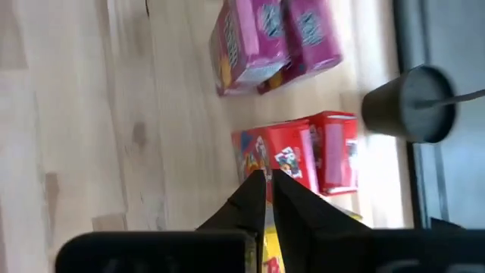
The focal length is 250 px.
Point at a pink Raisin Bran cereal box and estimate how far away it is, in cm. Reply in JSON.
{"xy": [315, 55], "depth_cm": 15.2}
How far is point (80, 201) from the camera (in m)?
0.30
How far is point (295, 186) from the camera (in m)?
0.09
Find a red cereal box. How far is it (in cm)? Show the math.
Pixel: (332, 124)
Opposite edges: (329, 112), (345, 192)
Apparent size = √((345 - 329)² + (192 - 112)²) = 82 px
Real size ≈ 7.3 cm
Distance = focal length · real size / apparent size = 250 · 7.3 / 82 = 22.3 cm
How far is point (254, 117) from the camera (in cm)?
32.8
